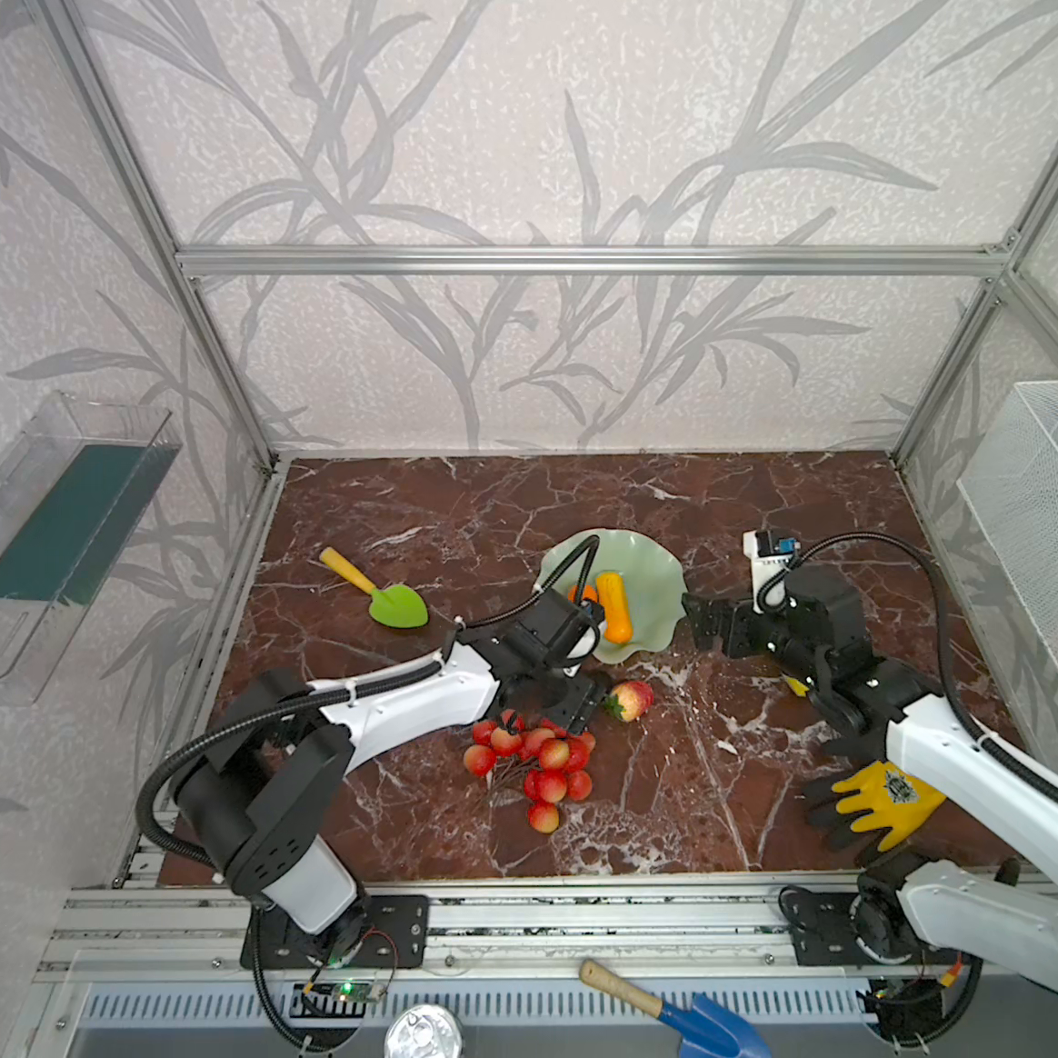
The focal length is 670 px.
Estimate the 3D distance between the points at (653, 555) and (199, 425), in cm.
75.0
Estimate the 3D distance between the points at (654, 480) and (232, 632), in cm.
73.9
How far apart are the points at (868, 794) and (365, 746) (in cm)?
65.1
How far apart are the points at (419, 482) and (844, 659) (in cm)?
80.3
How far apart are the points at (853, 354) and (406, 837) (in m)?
1.00
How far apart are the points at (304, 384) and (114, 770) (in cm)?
64.0
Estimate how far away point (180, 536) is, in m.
1.02
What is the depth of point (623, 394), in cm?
118.5
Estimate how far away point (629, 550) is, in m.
1.04
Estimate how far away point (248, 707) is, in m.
0.47
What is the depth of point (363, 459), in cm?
124.0
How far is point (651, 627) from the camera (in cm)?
99.7
